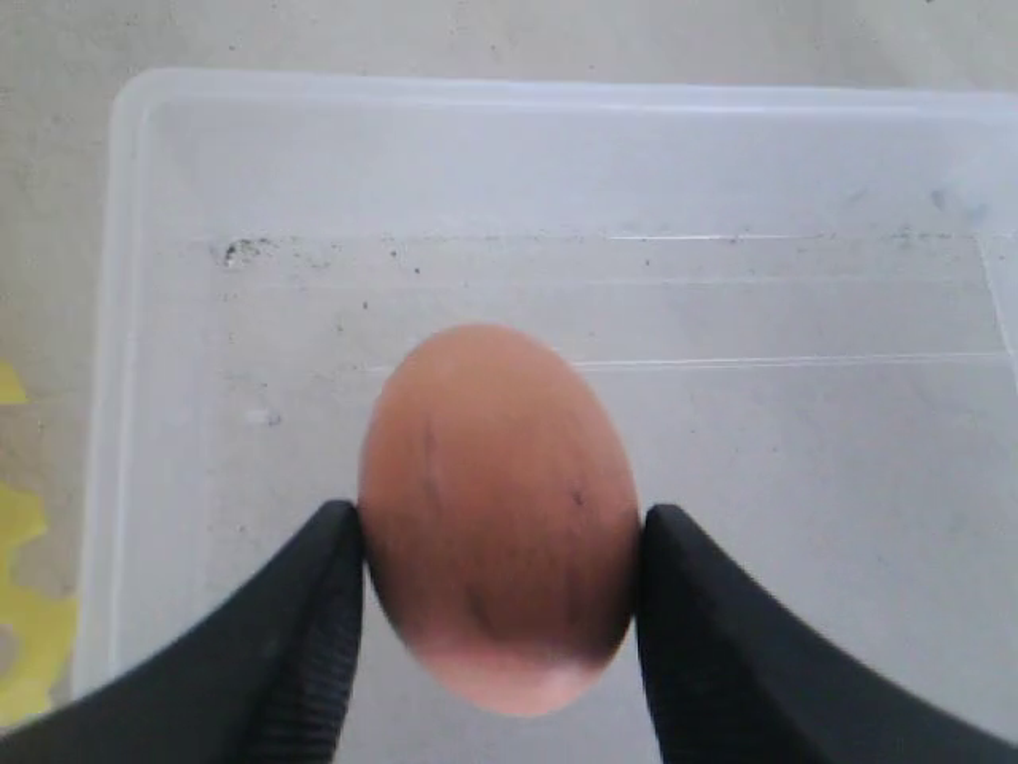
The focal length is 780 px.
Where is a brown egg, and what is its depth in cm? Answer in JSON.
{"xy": [500, 516], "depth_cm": 10.0}
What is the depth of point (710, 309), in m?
0.220
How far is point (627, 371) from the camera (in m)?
0.210
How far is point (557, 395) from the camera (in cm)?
11.1
